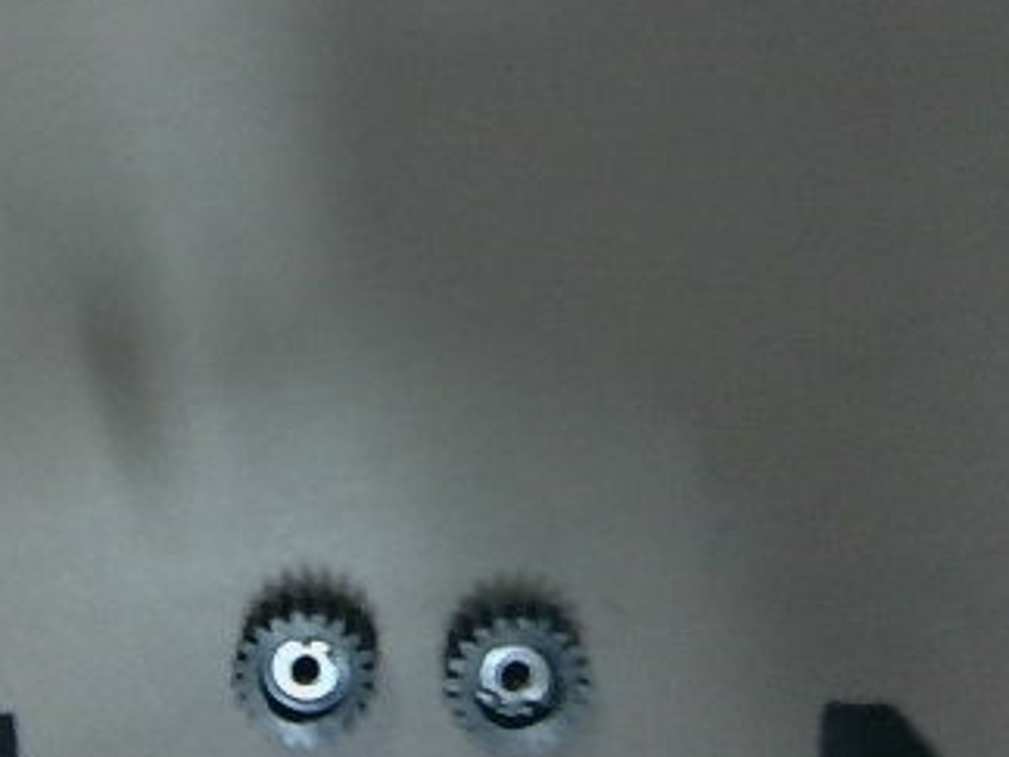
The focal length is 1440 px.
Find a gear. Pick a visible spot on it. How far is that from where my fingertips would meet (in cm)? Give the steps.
Where the fingertips would meet: pixel (413, 754), depth ~ 16.0 cm
Gear: pixel (303, 674), depth ~ 22.3 cm
Ahead = object depth - fingertip depth = 22.3 - 16.0 = 6.3 cm
Right of the fingertips ~ -1.2 cm
Down from the fingertips ~ 1.0 cm
Total distance = sqrt(ahead**2 + right**2 + down**2) = sqrt(6.3**2 + (-1.2)**2 + 1.0**2) = 6.5 cm
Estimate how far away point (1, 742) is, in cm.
14.1
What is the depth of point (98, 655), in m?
0.225
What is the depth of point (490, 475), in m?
0.219
